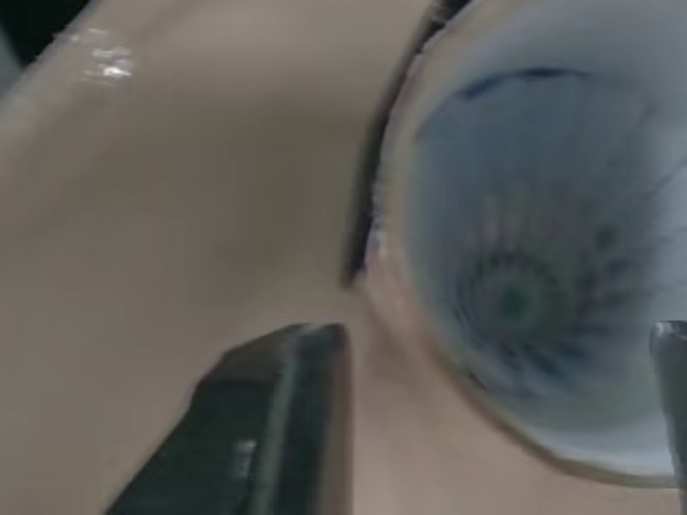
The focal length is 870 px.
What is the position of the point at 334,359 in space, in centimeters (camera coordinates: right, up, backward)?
(-0.1, -1.0, -8.2)

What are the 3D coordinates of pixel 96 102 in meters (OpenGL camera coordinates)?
(-0.073, 0.046, -0.263)

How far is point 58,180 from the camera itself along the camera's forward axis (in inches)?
9.73

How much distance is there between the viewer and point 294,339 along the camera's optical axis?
84mm

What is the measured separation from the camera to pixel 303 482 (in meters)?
0.065

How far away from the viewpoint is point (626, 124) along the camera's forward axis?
17.3 centimetres

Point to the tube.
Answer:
(650, 213)

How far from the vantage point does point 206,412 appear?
0.073 m

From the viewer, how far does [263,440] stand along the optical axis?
0.068 meters

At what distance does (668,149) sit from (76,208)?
0.156 metres

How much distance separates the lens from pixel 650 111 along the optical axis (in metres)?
0.167

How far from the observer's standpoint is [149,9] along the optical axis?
28.8 centimetres

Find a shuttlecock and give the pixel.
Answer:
(518, 288)
